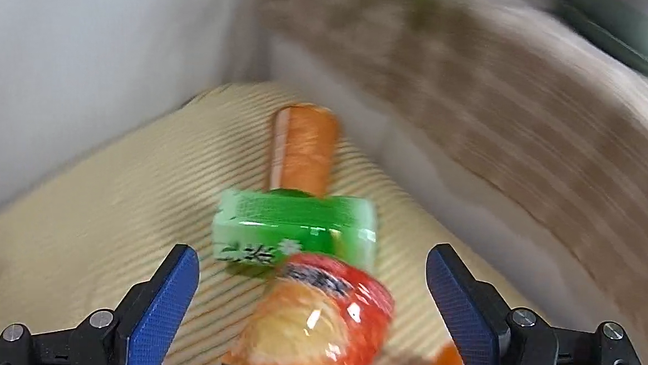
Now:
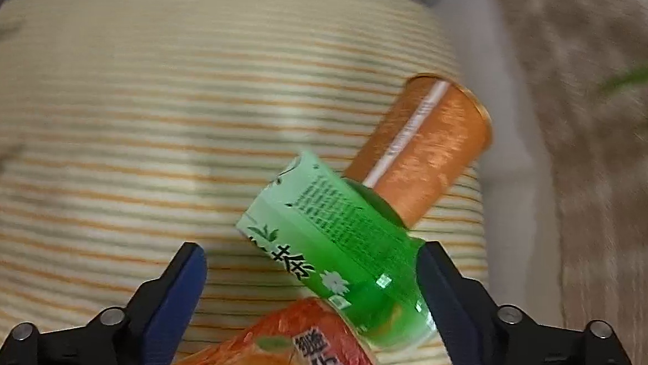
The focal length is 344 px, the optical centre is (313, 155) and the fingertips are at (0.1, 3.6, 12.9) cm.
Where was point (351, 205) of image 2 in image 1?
[270, 200]
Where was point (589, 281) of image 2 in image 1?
[467, 140]
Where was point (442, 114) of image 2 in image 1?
[293, 125]
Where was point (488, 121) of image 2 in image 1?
[328, 112]
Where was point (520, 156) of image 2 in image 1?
[378, 120]
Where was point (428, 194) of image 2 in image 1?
[316, 171]
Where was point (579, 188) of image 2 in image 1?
[414, 99]
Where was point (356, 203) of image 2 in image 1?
[273, 197]
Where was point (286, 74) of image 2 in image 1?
[199, 173]
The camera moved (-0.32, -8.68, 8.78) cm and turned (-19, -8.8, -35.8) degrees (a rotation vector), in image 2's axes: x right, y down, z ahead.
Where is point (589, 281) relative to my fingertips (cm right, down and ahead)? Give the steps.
Match in image 1: (467, 140)
Lens distortion: too large to triangulate
Depth: about 16.8 cm
Right of the camera: about 19.1 cm
Down from the camera: about 8.7 cm
From the fingertips = (right, down, depth) - fingertips = (19.1, 8.7, 16.8) - (0.1, 3.6, 12.9) = (19.0, 5.1, 3.9) cm
Between the fingers? no
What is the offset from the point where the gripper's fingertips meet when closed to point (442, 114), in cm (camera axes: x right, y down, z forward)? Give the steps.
Match in image 1: (293, 125)
Lens distortion: small
Without the rotation = (293, 125) rotated by (19, 8.8, 35.8) degrees = (404, 19)
Disparity in y = 19 - 114 = -95 px
Pixels from centre = 19 - 155 = -136 px
Depth = (focal length * move down - pixels from centre * move ahead) / disparity = (344 * (-8.68) - (-136) * 8.78) / (-95) = (-2985.92 - (-1194.08)) / (-95) = -1791.84 / (-95) = 18.9 cm
Right of the camera: about 7.5 cm
Down from the camera: about -2.4 cm
From the fingertips = (right, down, depth) - fingertips = (7.5, -2.4, 18.9) - (0.1, 3.6, 12.9) = (7.4, -6.0, 6.0) cm
Between the fingers? no
